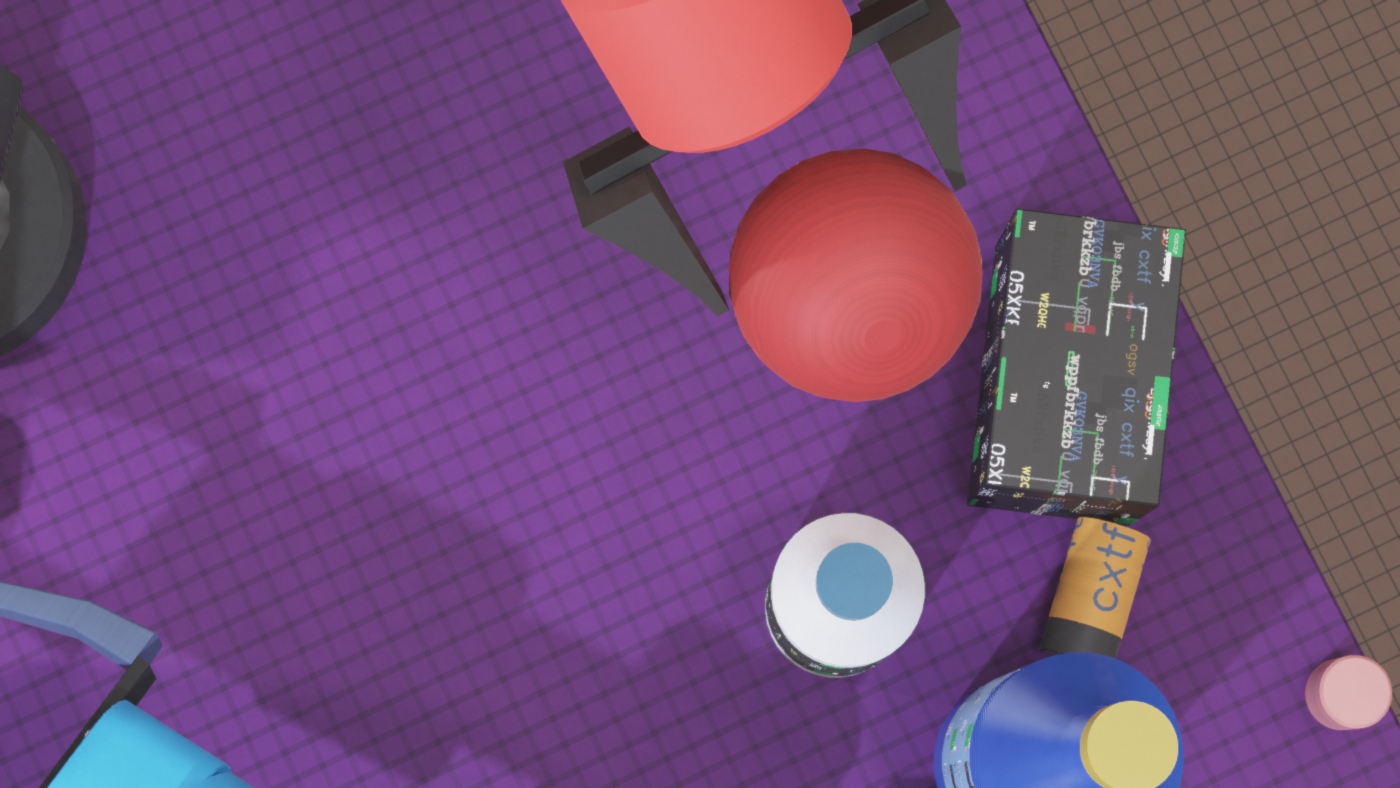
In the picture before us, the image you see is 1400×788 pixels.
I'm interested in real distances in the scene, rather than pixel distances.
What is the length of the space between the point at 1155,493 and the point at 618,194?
0.376 meters

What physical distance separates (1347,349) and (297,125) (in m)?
1.100

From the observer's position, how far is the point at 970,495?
1188 millimetres

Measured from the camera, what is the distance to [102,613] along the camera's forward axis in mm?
1066

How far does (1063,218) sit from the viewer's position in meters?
1.140

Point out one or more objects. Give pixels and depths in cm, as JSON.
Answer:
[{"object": "battery", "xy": [1095, 589], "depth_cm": 116.1}, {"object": "box", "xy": [1077, 367], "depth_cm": 113.0}]

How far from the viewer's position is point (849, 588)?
3.464 feet

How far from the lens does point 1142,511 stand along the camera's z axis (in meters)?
1.145

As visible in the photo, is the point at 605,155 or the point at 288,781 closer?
the point at 605,155

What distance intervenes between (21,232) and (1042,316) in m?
0.447

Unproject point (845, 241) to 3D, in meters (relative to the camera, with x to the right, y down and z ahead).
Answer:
(0.045, -0.047, 0.834)

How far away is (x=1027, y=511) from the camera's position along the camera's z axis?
3.913 feet

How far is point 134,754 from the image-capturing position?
1.032 metres

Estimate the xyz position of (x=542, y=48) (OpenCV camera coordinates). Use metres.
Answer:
(-0.072, -0.158, 1.231)

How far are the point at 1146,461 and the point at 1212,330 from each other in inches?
38.77

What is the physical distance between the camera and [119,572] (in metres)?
1.193
